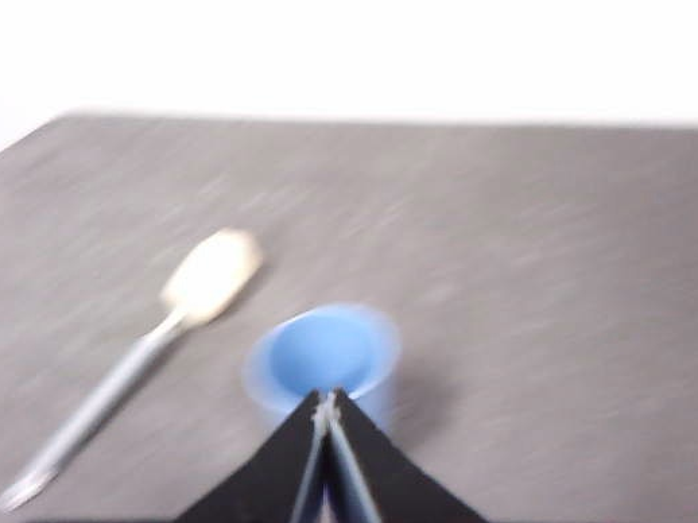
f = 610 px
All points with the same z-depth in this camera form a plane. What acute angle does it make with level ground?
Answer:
52°
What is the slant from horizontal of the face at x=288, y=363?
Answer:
76°
